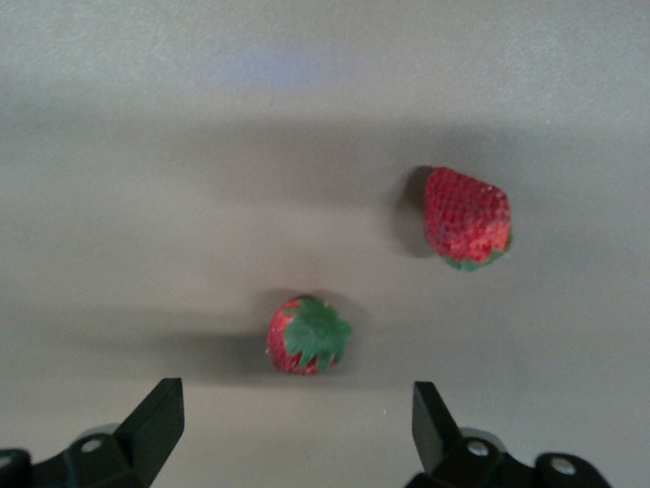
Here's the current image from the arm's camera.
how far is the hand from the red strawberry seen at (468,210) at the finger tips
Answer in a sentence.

Measured from the fingertips, the red strawberry seen at (468,210) is 0.097 m away.

